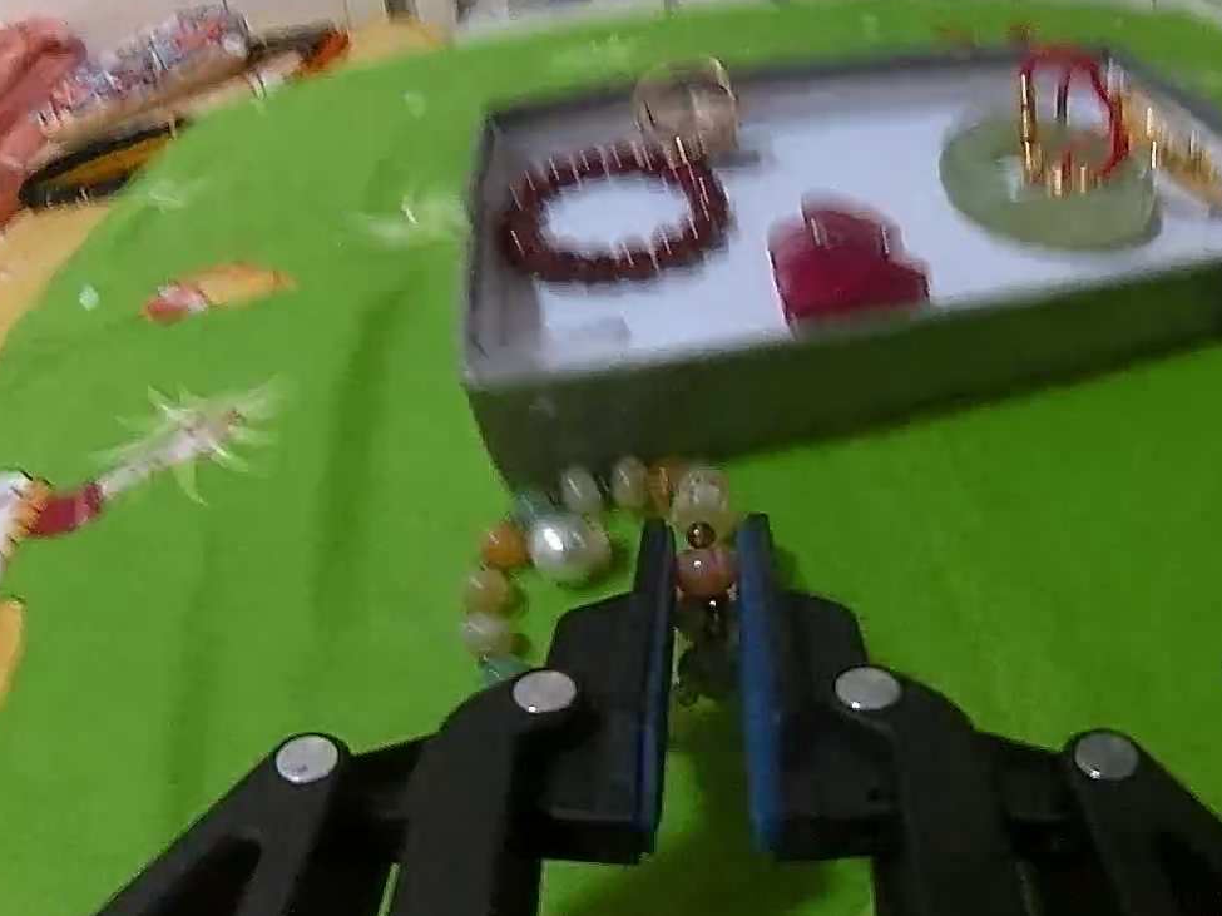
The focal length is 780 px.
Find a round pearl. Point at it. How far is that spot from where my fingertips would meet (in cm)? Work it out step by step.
Where the fingertips would meet: at (706, 555), depth ≈ 13.1 cm
Round pearl: at (573, 549), depth ≈ 14.4 cm
Ahead = object depth - fingertip depth = 14.4 - 13.1 = 1.3 cm
Right of the fingertips ≈ -2.6 cm
Down from the fingertips ≈ 0.3 cm
Straight-line distance = sqrt(ahead^2 + right^2 + down^2) = sqrt(1.3^2 + (-2.6)^2 + 0.3^2) = 2.9 cm
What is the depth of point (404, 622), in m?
0.140
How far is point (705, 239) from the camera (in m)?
0.230
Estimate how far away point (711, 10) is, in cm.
48.3
